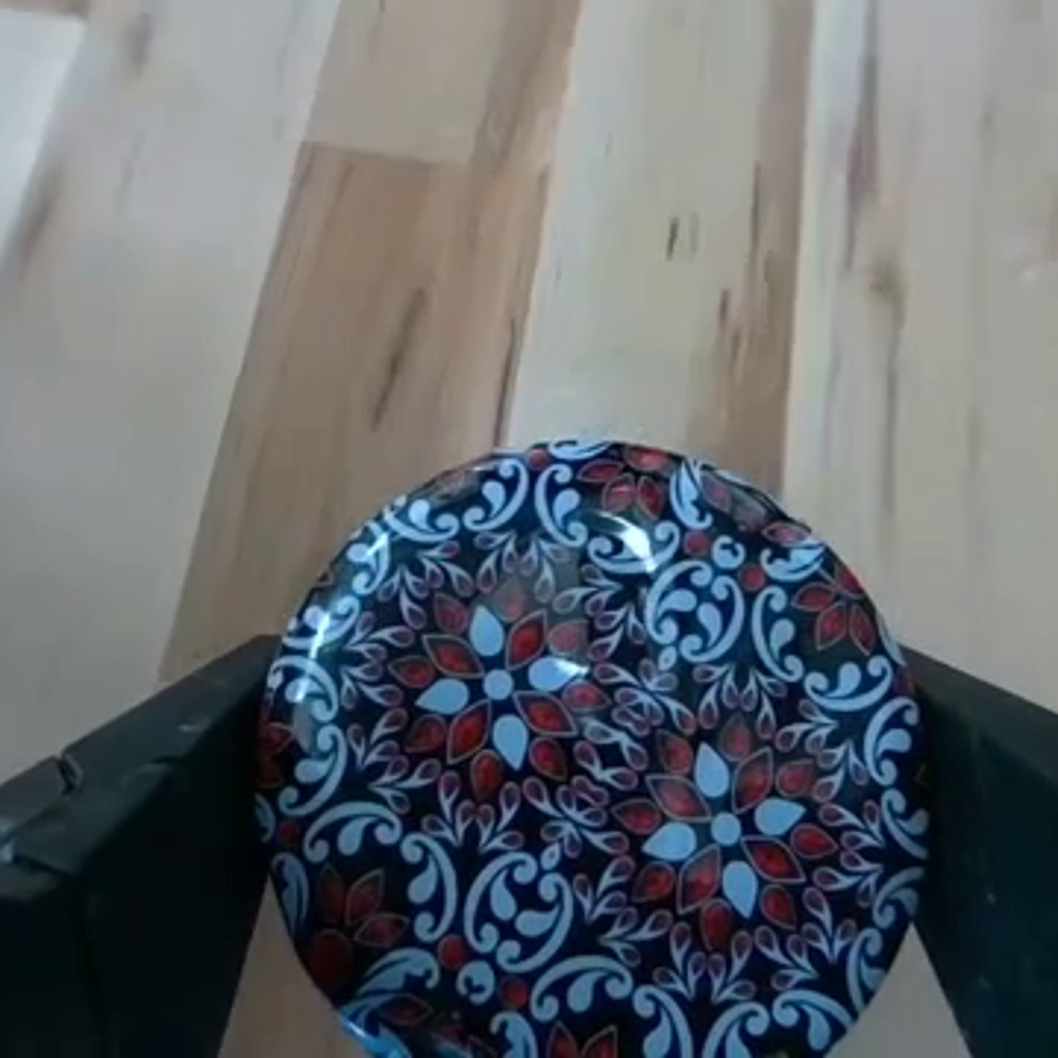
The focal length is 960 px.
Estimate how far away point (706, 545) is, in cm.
9.0
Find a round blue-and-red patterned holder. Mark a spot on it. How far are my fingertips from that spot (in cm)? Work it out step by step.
Where the fingertips would meet: at (577, 703), depth ≈ 11.0 cm
Round blue-and-red patterned holder: at (589, 809), depth ≈ 8.4 cm
Ahead = object depth − fingertip depth = 8.4 − 11.0 = -2.6 cm
Right of the fingertips ≈ -0.1 cm
Down from the fingertips ≈ 0.5 cm
Total distance = √(ahead² + right² + down²) = √((-2.6)² + (-0.1)² + 0.5²) = 2.6 cm
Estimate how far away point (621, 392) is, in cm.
15.5
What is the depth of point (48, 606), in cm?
14.1
